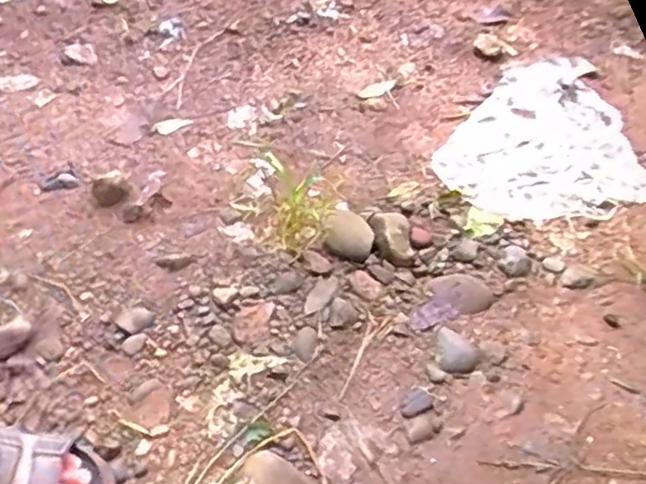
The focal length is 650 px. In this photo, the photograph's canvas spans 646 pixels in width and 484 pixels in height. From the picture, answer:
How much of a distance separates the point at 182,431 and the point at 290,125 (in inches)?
23.46

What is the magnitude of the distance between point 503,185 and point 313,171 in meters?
0.307

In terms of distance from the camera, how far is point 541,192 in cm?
102.4

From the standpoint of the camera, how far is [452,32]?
1.405m

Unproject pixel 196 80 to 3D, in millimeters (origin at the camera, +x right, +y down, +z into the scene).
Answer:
(-247, -316, 1264)

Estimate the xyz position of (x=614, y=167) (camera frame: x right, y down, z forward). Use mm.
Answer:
(496, -127, 1099)

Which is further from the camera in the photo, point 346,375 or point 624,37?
point 624,37

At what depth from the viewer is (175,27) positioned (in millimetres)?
1383

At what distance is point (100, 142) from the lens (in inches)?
44.63

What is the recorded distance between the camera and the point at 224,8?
1.434m

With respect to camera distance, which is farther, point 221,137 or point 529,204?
point 221,137

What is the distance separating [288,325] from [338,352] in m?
0.076

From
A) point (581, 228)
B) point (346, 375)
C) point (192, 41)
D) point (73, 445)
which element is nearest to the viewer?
point (73, 445)

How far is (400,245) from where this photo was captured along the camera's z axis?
0.918 meters

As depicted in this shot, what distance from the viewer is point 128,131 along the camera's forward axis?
1.157 metres

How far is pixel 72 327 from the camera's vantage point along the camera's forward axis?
843 millimetres

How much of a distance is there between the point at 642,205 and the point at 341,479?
0.672 meters

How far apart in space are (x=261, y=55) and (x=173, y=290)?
0.605 metres

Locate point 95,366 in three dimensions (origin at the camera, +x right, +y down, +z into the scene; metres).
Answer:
(-0.282, 0.155, 0.798)

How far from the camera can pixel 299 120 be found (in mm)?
1153

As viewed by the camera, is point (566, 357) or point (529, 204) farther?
point (529, 204)

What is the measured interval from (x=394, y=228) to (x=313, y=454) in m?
0.352

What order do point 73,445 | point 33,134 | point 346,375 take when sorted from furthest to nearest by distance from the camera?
1. point 33,134
2. point 346,375
3. point 73,445
